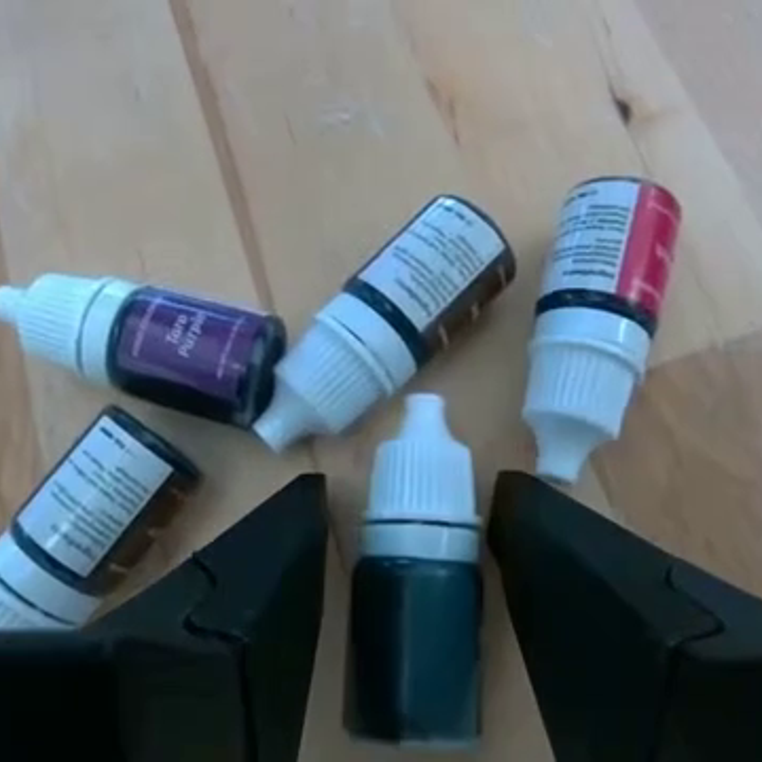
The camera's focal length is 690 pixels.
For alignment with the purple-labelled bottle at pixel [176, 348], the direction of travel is left.
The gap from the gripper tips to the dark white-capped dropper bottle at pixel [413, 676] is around 28 mm.
